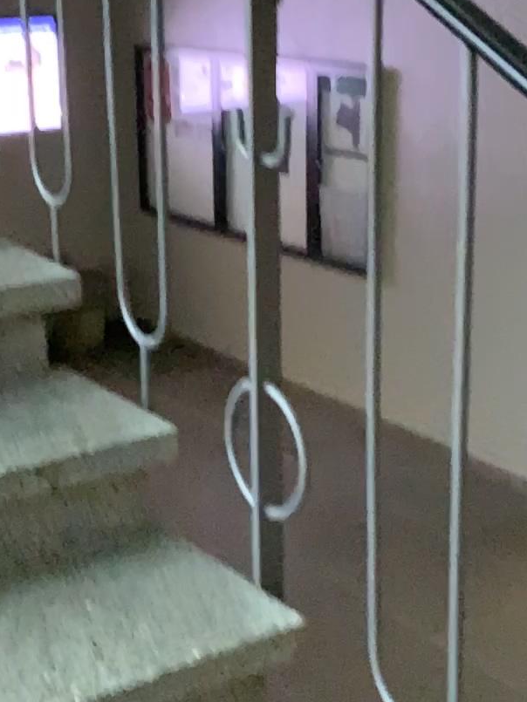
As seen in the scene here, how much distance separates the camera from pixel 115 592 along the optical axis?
1814 millimetres

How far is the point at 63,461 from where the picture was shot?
1.81 meters

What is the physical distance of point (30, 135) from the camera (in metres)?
2.28

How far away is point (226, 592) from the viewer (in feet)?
5.93

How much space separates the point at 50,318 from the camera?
220 cm
